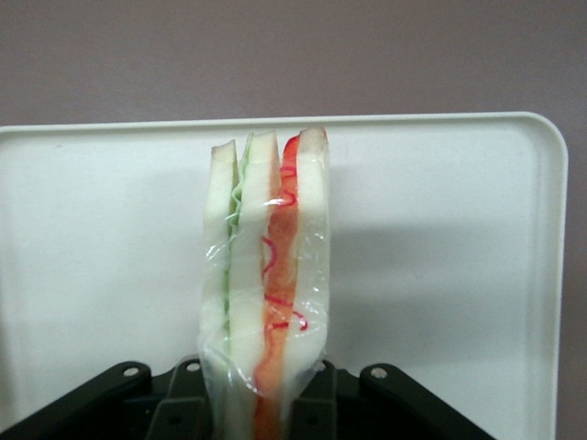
Where along the depth axis is the spot at 247,61, counting from the camera? Use mm. Reply in plain English.
About 227 millimetres.
Distance between the sandwich at 265,294 and the spot at 492,340 please
Use mm. Reply in plain English.
~222 millimetres
how far away is the sandwich at 265,294 from the camera in this shot
Use mm. Reply in plain English.
About 110 millimetres.
